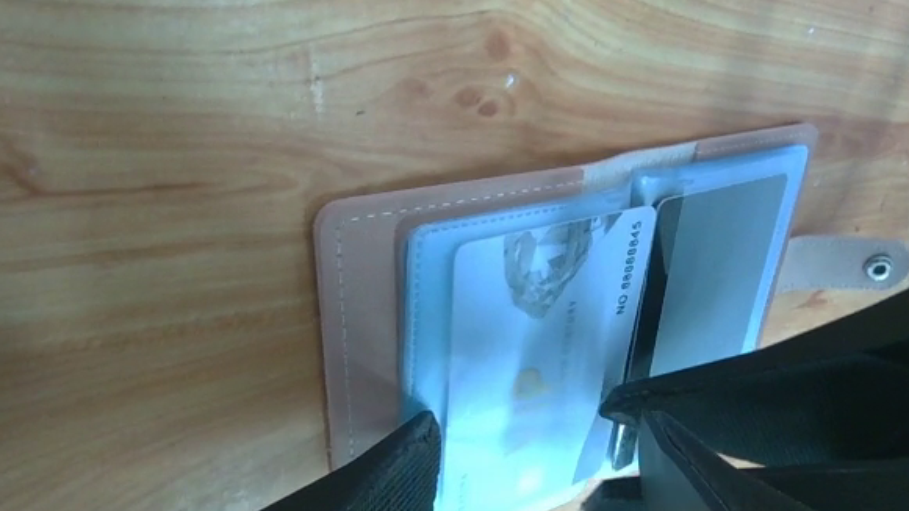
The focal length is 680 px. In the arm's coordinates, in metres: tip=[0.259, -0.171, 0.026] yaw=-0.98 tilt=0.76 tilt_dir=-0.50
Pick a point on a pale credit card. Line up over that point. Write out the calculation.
Pale credit card: at (546, 282)
Going straight down, the gripper lands at: (494, 387)
Gap right in the image ~ 0.014 m
Gap up in the image ~ 0.024 m
Image right, in the arm's axes = (cos(yaw), sin(yaw)) = (cos(-0.98), sin(-0.98)) = (0.557, -0.830)
Image up, in the arm's axes = (-sin(yaw), cos(yaw)) = (0.830, 0.557)
Move = gap right * image right + gap up * image up = 0.014 * (0.557, -0.830) + 0.024 * (0.830, 0.557) = (0.028, 0.002) m
Goal = tip + move = (0.259, -0.171) + (0.028, 0.002) = (0.287, -0.169) m
Length of the move = sqrt(0.028**2 + 0.002**2) = 0.028 m
Lined up before moving (within 0.02 m)? 0.028 >= 0.02, so no
